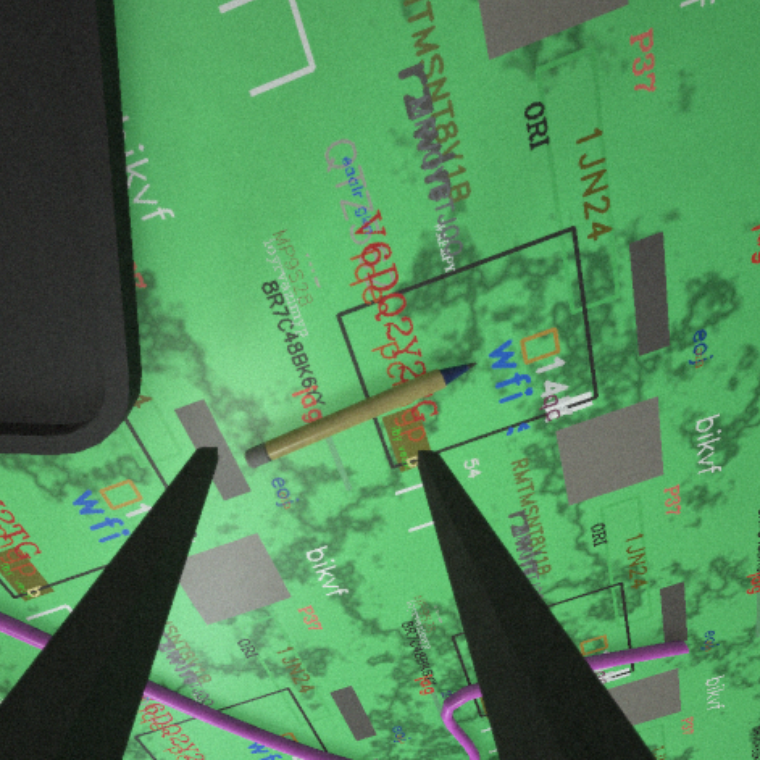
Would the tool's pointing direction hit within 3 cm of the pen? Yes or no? yes
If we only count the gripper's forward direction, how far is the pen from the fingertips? Something like 1.9 cm.
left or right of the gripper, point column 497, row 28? The answer is right.
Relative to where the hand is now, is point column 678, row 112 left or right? Looks like right.
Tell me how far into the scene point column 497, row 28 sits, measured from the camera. Somewhere near 11.4 cm.
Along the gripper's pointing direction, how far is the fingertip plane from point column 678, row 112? 3.7 cm or so.
